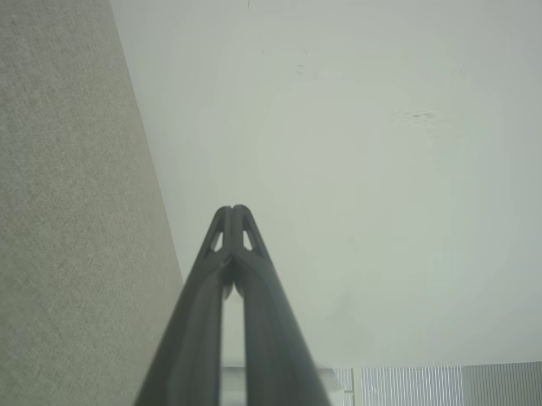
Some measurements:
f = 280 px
The depth of pixel (407, 17) is 48.5 cm.
From the viewpoint of this photo, pixel (87, 285) is 21.8 cm away.
From the viewpoint of this photo, pixel (82, 99) is 21.7 cm away.
Pixel (126, 107) and pixel (87, 285) sit about 20.5 cm from each other.
